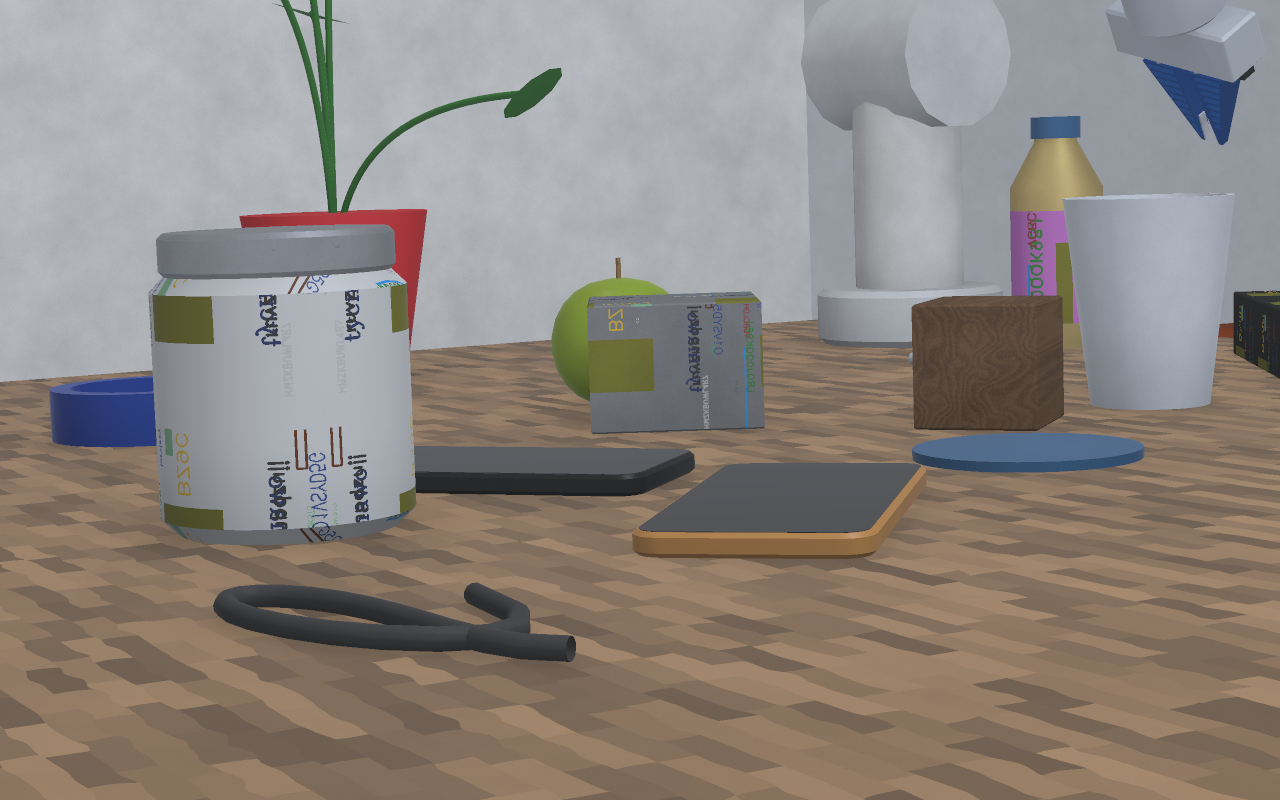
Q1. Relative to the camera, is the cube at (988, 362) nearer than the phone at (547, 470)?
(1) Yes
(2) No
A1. 2

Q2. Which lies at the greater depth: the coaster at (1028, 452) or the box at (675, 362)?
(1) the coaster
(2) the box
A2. 2

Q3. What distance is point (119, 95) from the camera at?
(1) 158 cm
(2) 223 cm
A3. 1

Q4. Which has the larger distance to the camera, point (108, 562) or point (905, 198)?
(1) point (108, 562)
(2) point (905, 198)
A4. 2

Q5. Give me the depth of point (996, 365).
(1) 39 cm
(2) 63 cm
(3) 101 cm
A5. 3

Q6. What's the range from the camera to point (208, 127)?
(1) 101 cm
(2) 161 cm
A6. 2

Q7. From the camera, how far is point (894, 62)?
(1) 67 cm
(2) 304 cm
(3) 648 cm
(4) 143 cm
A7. 4

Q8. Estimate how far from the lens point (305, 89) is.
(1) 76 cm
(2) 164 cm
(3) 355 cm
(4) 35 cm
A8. 2

